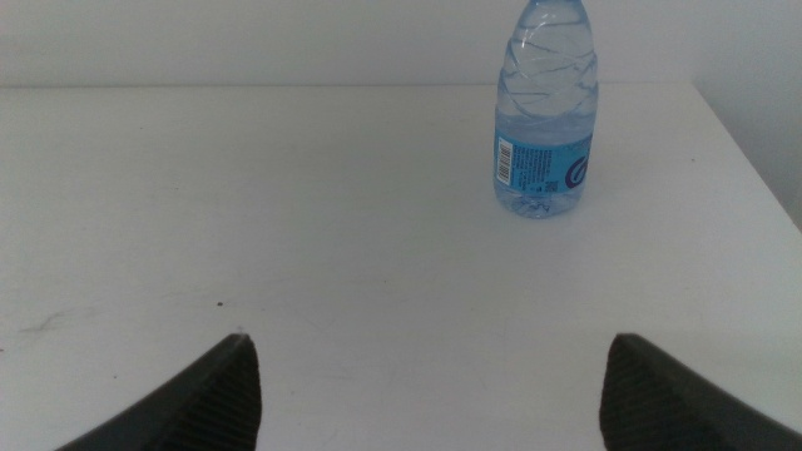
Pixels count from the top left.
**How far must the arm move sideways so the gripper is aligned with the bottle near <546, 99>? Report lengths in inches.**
The left/right displacement of the bottle near <546, 99> relative to the tool tip is 3.3 inches to the right.

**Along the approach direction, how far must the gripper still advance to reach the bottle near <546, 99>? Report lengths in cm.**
Projected onto the approach axis, the distance from the fingertips to the bottle near <546, 99> comes to 25.9 centimetres.

